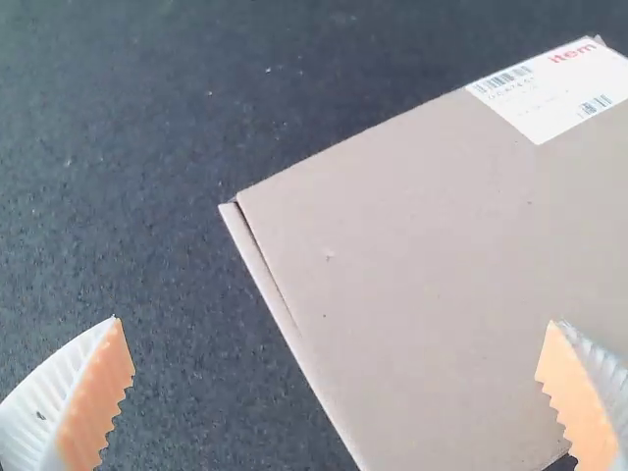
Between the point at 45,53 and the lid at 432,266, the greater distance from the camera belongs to the point at 45,53.
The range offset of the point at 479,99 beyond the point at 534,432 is 4.0 cm.
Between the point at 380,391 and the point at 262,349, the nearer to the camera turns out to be the point at 380,391.
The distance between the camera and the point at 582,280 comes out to 16.1 cm.
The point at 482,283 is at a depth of 16.5 cm.
